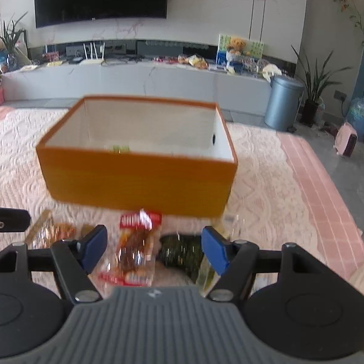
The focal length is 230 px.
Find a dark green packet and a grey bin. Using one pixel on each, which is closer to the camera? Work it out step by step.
Dark green packet: at (183, 252), depth ≈ 27.6 cm
Grey bin: at (282, 100), depth ≈ 138.3 cm
Depths: 27.6 < 138.3
Answer: dark green packet
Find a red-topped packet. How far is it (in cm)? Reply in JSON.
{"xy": [136, 245], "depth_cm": 29.2}
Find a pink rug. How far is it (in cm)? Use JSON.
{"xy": [265, 183], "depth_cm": 42.6}
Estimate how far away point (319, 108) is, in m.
1.564
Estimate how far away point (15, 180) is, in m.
0.402
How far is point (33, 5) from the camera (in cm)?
143.1
